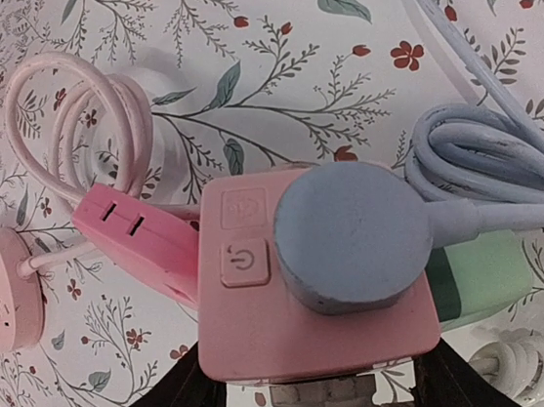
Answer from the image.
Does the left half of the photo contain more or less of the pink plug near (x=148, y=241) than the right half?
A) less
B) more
B
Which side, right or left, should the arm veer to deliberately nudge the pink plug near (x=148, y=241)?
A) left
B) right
A
